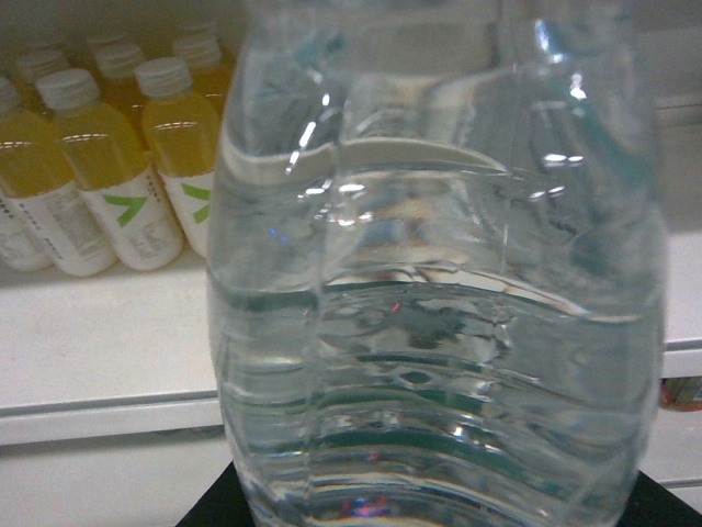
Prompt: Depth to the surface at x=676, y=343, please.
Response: It's roughly 30.3 cm from the lens.

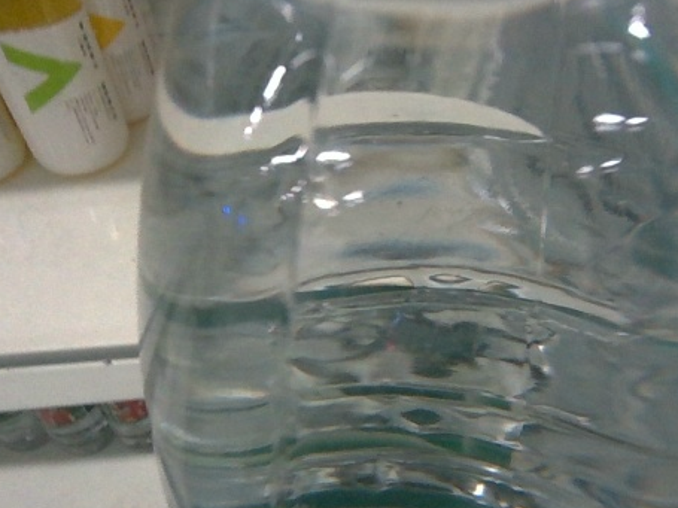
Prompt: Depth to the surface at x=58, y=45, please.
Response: It's roughly 34.8 cm from the lens.

